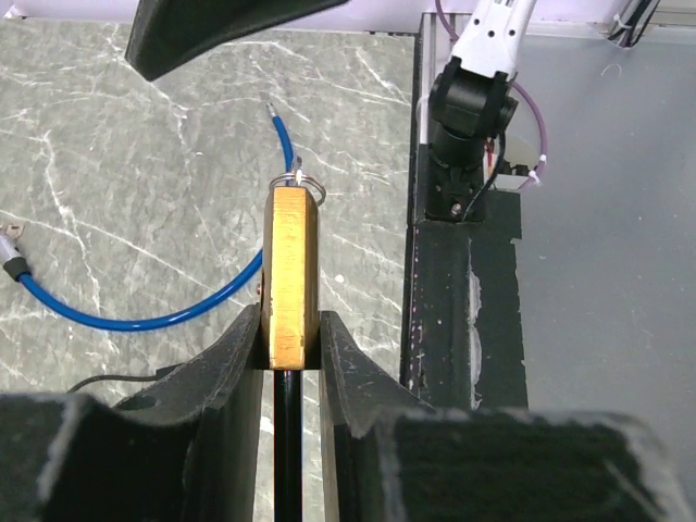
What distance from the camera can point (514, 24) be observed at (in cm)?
44.1

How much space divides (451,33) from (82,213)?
584 millimetres

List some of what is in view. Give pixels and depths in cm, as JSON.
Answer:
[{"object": "rectangular brass padlock", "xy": [289, 273], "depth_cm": 11.1}]

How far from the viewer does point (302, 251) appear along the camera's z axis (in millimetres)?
113

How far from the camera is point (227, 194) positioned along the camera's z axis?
0.590 m

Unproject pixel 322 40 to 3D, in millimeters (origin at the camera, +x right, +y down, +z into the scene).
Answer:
(-41, -343, 730)

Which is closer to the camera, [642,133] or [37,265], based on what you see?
[37,265]

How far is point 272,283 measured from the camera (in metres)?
0.111

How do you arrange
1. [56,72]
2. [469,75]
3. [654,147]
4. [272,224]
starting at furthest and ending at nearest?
1. [56,72]
2. [654,147]
3. [469,75]
4. [272,224]

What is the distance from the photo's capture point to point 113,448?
3.7cm

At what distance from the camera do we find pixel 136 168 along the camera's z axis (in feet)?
1.993

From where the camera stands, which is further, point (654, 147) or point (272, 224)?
point (654, 147)

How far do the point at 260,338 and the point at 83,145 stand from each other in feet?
2.098

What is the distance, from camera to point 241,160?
2.023ft

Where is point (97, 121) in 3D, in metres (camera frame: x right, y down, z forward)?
(-0.359, -0.200, 0.647)

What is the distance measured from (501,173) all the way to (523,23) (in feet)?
0.647

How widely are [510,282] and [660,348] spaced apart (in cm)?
16.2

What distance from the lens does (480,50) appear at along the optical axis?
1.509 feet
